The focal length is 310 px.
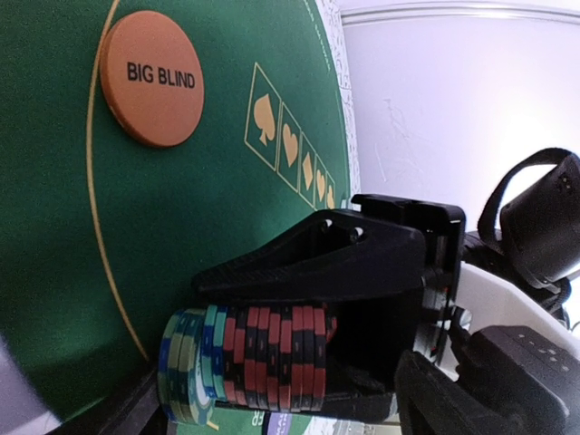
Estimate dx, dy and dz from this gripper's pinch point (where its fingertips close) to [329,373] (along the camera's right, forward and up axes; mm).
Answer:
(17, 21, -14)

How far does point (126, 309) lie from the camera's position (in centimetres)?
8.1

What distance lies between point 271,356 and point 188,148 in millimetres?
80

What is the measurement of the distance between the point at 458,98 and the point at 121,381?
0.726 metres

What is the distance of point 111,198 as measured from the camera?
78 millimetres

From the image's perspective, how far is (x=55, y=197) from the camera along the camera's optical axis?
0.061 metres

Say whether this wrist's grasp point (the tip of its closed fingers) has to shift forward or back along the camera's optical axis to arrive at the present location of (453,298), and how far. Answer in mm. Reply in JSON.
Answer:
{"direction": "forward", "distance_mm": 21}

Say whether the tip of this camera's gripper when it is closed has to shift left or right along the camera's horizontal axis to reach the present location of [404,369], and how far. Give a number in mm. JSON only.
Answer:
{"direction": "right", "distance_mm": 38}

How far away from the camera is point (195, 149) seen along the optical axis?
116mm

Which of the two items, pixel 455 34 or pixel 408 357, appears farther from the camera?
pixel 455 34

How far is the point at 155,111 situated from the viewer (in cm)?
9.0

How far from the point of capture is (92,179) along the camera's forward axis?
0.072 m

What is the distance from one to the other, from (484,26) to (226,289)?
76.7 centimetres

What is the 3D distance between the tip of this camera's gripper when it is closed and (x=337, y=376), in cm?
3.2

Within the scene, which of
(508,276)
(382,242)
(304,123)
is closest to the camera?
(382,242)

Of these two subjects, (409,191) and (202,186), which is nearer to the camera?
(202,186)

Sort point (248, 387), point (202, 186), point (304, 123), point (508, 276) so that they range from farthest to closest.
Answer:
1. point (304, 123)
2. point (508, 276)
3. point (202, 186)
4. point (248, 387)

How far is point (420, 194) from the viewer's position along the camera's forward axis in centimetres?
65.8

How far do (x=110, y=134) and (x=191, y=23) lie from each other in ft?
0.219

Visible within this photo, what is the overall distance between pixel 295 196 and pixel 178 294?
14.2 centimetres

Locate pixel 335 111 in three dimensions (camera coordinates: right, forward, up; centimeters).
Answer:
(6.6, 40.5, 14.1)

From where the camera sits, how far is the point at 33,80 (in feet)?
0.171

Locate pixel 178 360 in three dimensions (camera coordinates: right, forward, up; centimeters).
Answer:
(-3.2, 7.9, -4.2)

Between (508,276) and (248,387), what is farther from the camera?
(508,276)

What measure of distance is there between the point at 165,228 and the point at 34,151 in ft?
0.171

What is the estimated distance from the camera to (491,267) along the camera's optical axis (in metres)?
0.145

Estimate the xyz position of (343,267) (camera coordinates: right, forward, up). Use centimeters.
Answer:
(1.7, 9.5, -1.7)
